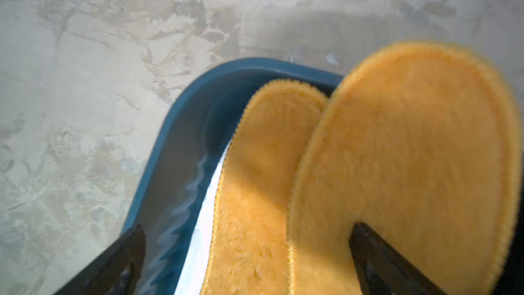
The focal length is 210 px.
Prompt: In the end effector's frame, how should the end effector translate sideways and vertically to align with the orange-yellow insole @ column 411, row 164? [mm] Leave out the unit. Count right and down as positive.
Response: 64, -35

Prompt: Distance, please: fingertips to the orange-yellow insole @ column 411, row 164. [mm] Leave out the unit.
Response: 73

